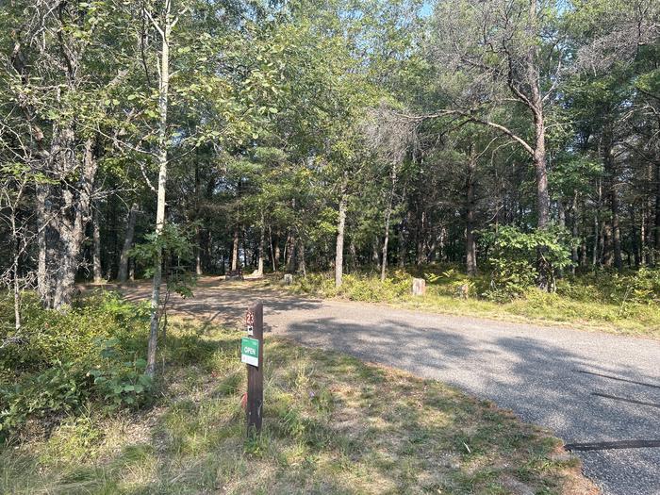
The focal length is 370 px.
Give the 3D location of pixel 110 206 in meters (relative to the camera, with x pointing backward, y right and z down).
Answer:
(-24.81, -14.77, -2.73)

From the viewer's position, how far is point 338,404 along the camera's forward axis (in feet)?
12.5

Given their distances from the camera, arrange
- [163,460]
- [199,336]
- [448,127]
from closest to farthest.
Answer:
1. [163,460]
2. [199,336]
3. [448,127]

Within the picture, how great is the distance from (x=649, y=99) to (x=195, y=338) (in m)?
17.0

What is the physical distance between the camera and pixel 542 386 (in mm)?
4230

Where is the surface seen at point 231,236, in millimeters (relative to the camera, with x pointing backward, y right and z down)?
(-31281, -8372, -961)

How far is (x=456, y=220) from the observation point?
24812mm

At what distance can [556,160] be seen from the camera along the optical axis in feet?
45.7

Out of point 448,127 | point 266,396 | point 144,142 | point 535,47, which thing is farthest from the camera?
point 448,127

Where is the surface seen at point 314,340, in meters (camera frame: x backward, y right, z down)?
(-6.42, -0.27, 1.63)

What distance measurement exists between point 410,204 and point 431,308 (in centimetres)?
1453

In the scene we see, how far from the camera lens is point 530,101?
1164 centimetres

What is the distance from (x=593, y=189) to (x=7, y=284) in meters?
18.6

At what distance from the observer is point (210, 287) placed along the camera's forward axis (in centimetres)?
1666

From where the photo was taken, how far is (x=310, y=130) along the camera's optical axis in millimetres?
10227

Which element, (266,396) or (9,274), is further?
(9,274)

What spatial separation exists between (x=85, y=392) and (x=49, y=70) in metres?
5.48

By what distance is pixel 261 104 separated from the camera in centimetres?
463

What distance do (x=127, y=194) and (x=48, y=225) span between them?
1630 millimetres

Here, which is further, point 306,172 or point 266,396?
point 306,172

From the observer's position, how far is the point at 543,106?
38.7 ft

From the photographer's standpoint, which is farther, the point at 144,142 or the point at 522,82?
the point at 522,82

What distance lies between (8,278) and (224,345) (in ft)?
9.61
